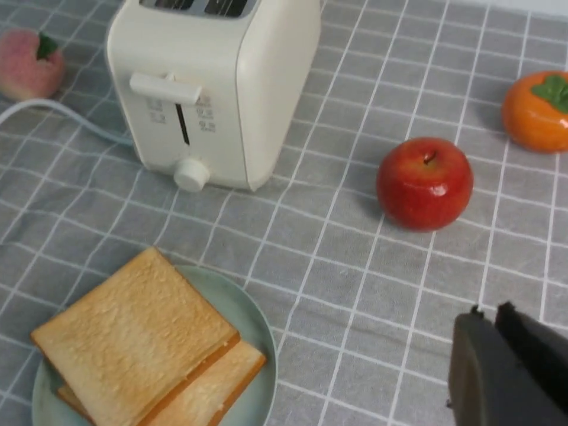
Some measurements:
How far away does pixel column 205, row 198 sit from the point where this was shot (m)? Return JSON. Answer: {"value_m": 0.523}
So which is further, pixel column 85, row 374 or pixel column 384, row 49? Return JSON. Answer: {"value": "pixel column 384, row 49"}
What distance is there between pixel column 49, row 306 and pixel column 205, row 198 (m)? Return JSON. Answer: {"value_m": 0.169}
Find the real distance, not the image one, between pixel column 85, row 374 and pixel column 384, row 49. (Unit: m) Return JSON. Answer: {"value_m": 0.478}
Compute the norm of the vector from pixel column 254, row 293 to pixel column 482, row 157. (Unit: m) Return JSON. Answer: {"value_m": 0.266}
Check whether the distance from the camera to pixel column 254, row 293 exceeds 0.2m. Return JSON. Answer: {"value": true}
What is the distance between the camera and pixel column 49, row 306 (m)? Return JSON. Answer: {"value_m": 0.469}
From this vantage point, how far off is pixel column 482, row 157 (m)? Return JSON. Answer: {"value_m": 0.539}
